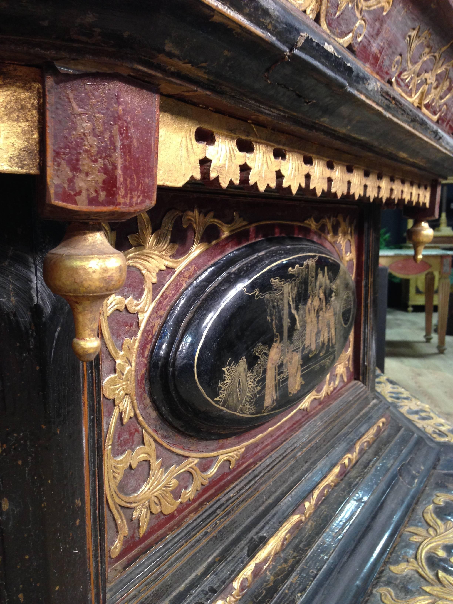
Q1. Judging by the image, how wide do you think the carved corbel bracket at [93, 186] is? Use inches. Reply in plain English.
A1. Somewhere near 2.2 inches.

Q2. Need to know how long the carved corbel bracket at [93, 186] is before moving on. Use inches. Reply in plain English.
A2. Somewhere around 5.8 inches.

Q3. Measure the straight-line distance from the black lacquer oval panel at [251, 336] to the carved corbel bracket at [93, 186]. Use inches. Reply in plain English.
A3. Around 10.0 inches.

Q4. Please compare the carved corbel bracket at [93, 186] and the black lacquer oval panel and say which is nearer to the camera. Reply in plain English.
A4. The carved corbel bracket is the nearer one.

